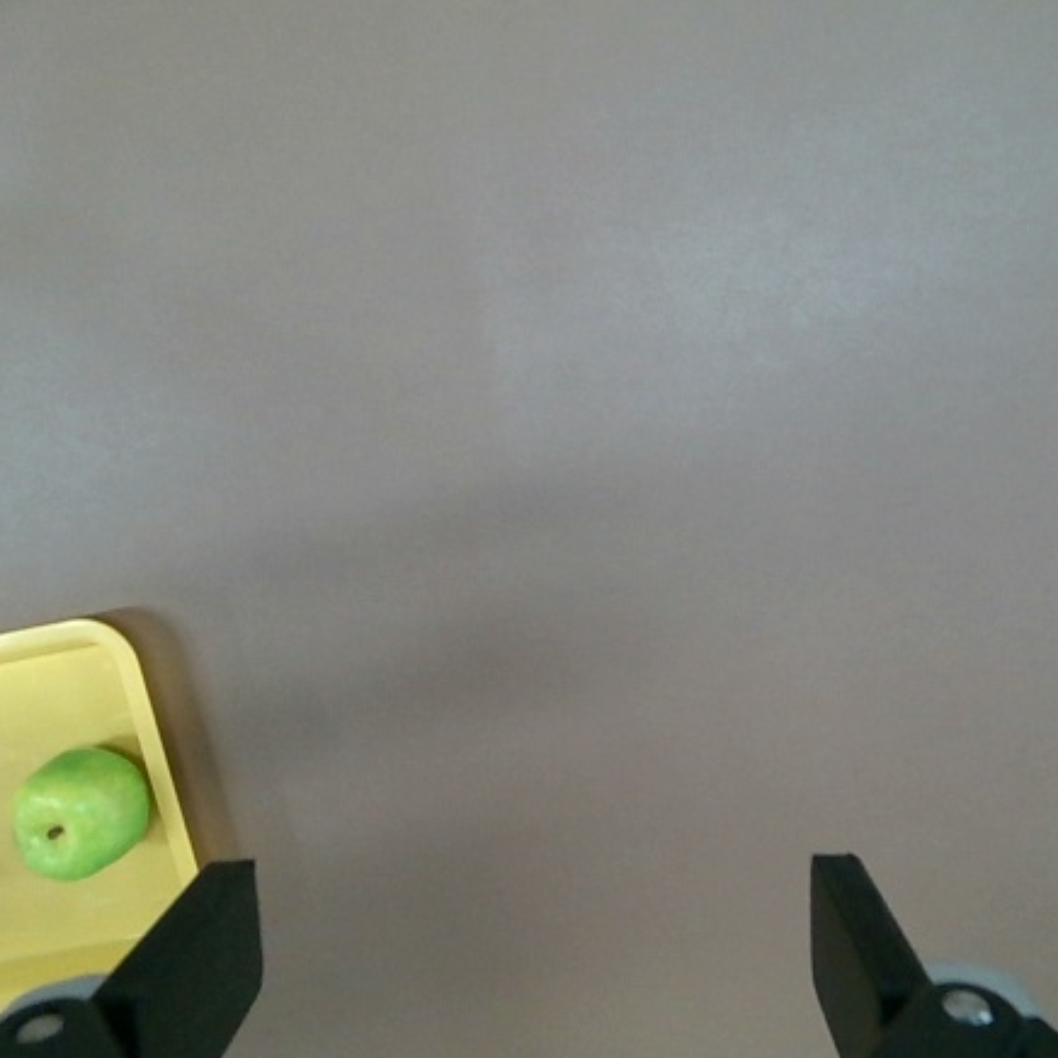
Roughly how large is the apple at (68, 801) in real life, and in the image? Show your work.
Real span ~ 7.7 cm
Opposite edges: (37, 770), (123, 856)
Span in pixels = sqrt((123 - 37)**2 + (856 - 770)**2) = 122 px
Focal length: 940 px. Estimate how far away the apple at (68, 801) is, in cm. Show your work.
Distance from the camera = focal length * real span / span in pixels = 940 * 7.7 / 122 = 59.3 cm
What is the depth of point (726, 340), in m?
0.595
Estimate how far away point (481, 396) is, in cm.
60.5
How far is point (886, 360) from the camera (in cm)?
59.4
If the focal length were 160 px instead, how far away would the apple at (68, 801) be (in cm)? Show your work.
Distance from the camera = focal length * real span / span in pixels = 160 * 7.7 / 122 = 10.1 cm
